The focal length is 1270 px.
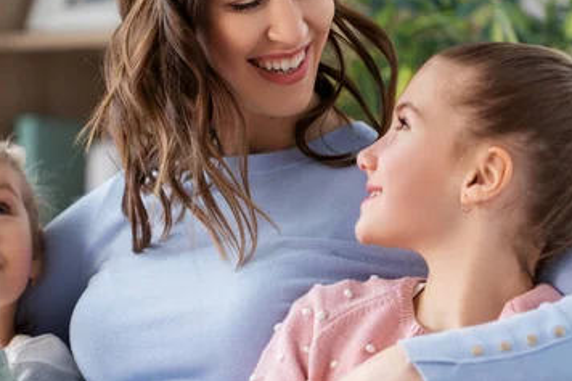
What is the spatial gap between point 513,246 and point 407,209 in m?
0.11

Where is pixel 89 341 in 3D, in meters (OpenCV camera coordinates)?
(-0.23, 0.18, 1.48)

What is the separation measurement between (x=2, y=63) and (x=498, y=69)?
2225 millimetres

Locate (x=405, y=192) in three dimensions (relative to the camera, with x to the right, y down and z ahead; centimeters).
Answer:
(12, 0, 126)

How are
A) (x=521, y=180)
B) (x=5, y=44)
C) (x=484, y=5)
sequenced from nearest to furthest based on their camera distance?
(x=521, y=180) → (x=484, y=5) → (x=5, y=44)

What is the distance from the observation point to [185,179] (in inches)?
60.5

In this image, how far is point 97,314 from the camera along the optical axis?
4.87ft

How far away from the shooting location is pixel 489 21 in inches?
96.7

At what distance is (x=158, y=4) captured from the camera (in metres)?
1.45

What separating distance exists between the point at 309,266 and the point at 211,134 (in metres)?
0.22

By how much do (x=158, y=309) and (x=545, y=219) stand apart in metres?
0.45

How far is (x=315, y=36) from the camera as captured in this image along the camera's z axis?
1477 mm

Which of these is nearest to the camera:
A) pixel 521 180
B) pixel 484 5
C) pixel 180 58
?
pixel 521 180

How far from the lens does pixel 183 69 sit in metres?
1.48

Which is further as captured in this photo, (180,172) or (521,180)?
(180,172)

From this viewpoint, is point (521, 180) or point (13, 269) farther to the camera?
point (13, 269)

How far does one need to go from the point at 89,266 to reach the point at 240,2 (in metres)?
0.40

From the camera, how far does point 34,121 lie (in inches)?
121

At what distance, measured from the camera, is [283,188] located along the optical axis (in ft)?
4.89

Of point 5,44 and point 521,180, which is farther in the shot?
point 5,44

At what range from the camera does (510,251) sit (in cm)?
125

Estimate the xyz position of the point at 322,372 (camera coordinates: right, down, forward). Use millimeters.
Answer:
(35, 178, 1255)

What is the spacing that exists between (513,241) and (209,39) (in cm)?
45
